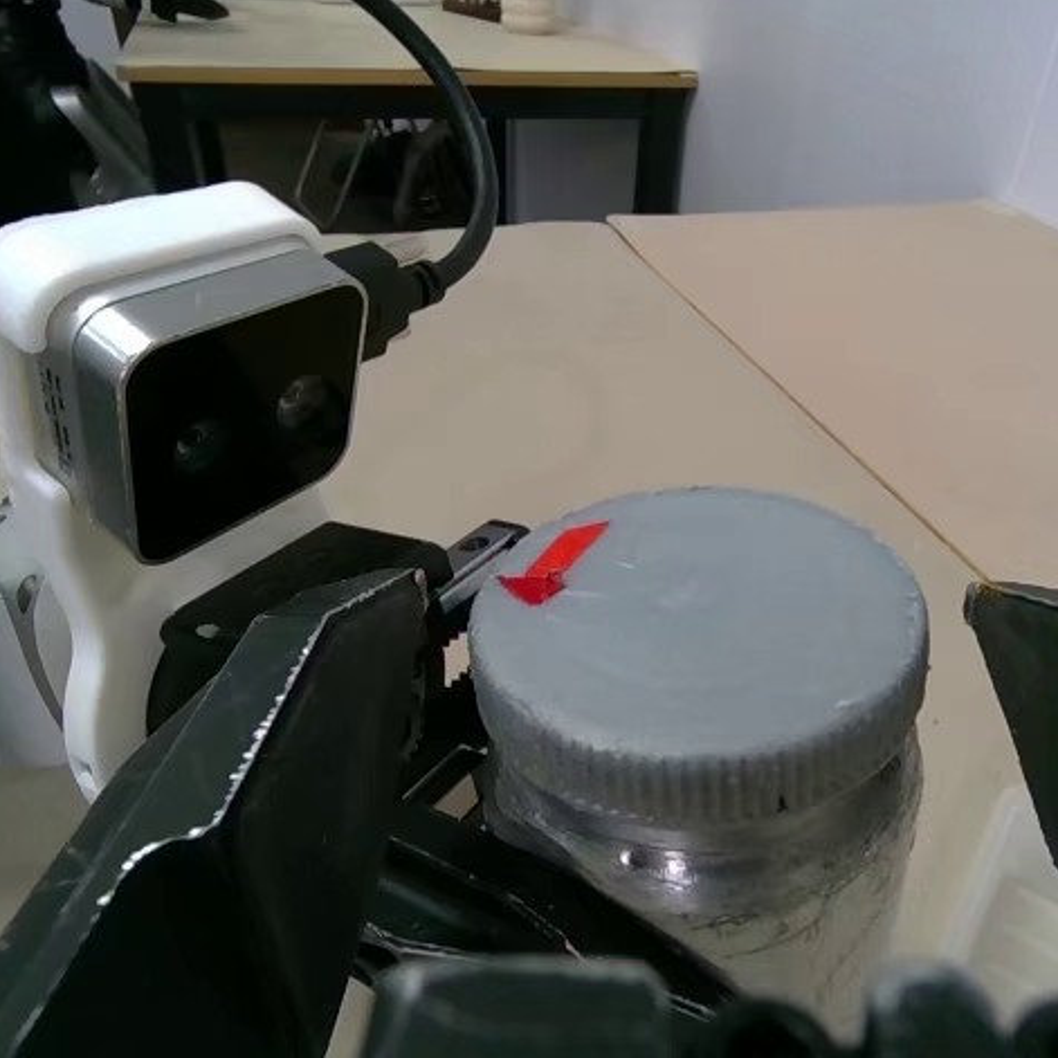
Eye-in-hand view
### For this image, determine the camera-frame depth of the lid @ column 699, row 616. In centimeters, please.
About 9.5 centimeters

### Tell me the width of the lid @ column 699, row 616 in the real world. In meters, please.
About 0.047 meters

